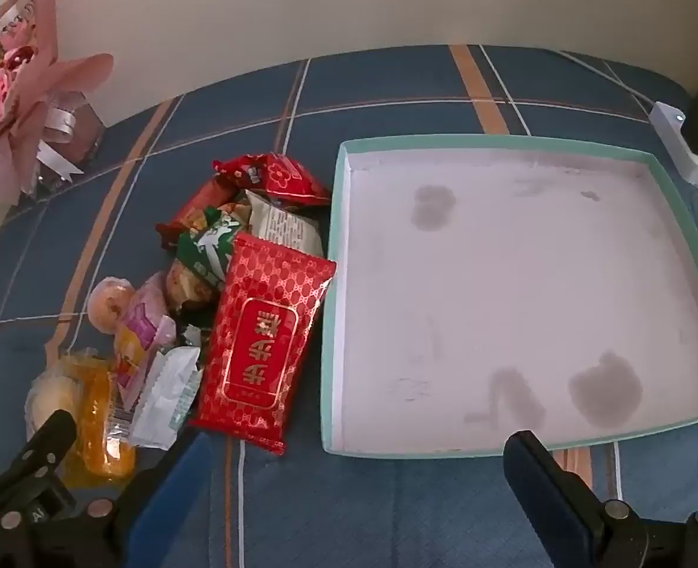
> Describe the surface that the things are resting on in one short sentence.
They rest on a dark blue cloth with a plaid pattern of white and tan lines.
> In this picture, how far from the camera is the teal-rimmed tray located at column 520, row 323 (cm)? No need to be exact. Spell it out.
Twenty-one centimetres
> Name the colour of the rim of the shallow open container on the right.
Teal green
> Which is further into the scene, the point at column 603, row 183 or the large red packet located at column 260, row 348?
The point at column 603, row 183
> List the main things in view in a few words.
Packaged snacks, a shallow tray, a pink-wrapped bouquet, gripper fingers
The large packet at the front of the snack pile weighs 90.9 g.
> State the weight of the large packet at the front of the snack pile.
90.9 g
> By what amount is the point at column 367, row 244 deeper than the point at column 386, row 535 (cm)? No need to be exact. Spell it out.
Ten centimetres
